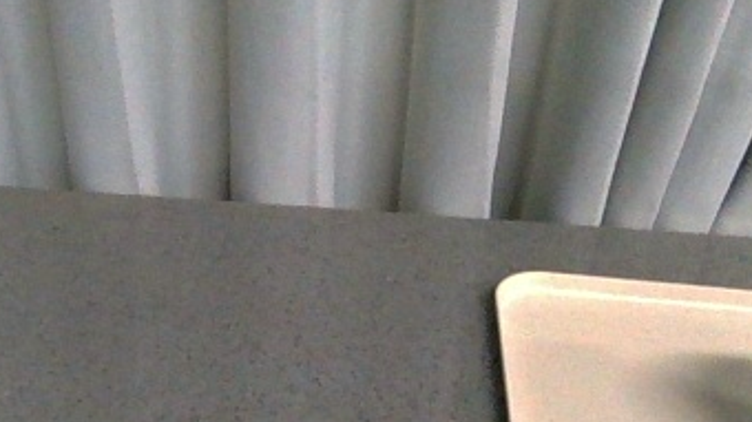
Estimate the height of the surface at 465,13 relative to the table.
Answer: 6.4 inches
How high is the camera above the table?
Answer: 12.0 inches
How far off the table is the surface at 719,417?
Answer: 0.0 inches
